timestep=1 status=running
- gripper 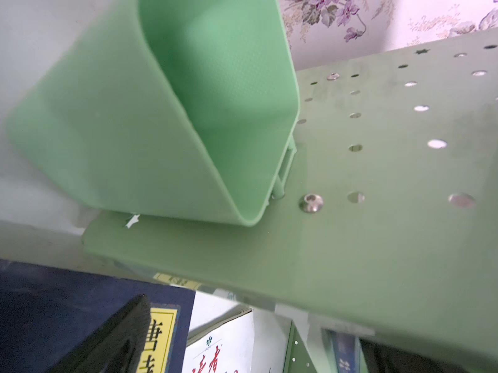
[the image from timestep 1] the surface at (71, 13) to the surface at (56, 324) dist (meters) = 0.144
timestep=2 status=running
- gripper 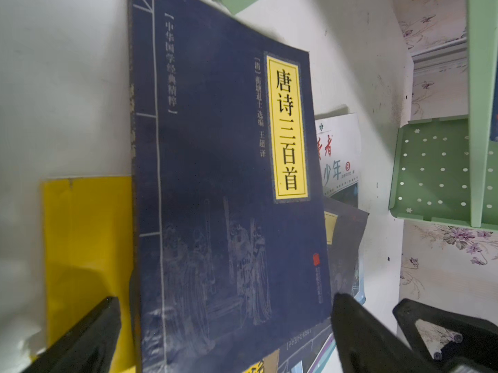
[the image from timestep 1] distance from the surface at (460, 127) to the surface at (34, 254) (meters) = 0.196
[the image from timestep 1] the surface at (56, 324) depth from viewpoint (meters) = 0.095
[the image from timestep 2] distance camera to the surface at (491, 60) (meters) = 0.128
